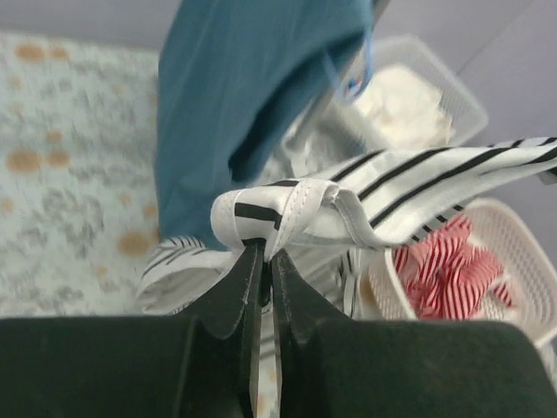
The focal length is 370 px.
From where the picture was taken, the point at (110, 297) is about 43.8 cm away.
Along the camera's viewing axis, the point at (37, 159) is 48.2 cm out.
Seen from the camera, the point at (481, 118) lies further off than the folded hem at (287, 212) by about 63.8 cm.
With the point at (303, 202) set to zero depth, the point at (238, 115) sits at 21.6 cm.
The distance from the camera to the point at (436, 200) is 20.3 cm.
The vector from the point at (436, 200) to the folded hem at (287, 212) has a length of 10.5 cm.
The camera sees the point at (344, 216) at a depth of 16.1 cm.
